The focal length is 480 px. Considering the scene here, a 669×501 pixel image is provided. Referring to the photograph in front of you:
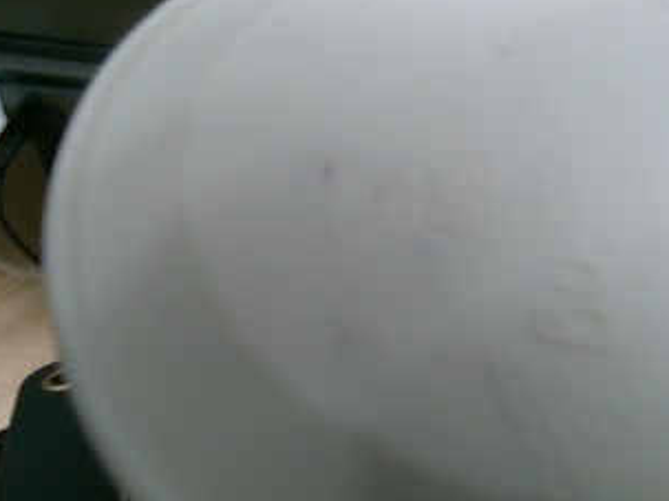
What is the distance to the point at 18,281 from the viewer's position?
23.9 cm

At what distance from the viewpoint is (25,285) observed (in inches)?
9.36

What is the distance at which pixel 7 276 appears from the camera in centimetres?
23.9

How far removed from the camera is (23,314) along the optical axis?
22.9 centimetres
